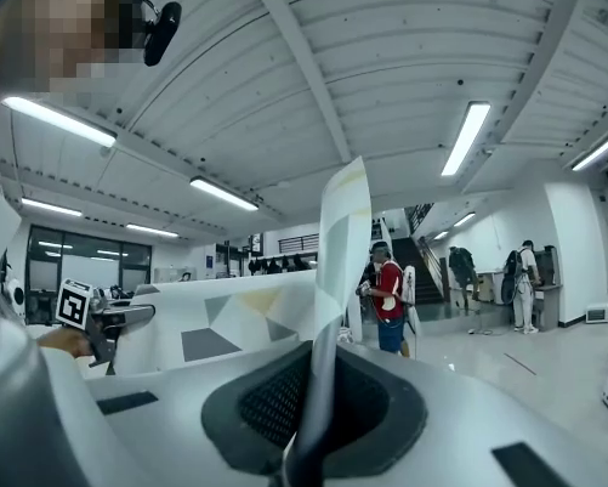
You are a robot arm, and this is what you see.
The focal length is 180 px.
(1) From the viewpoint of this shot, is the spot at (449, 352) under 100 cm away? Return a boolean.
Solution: false
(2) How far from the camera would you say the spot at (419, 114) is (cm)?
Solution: About 154.0 cm from the camera.
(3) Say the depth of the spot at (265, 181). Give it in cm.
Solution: I'd say 290.2 cm.
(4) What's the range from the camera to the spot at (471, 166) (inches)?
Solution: Close to 87.7 in.
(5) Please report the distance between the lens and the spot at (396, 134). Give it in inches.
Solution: Depth: 74.2 in.
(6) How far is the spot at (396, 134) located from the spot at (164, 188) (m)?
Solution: That's roughly 3.552 m.
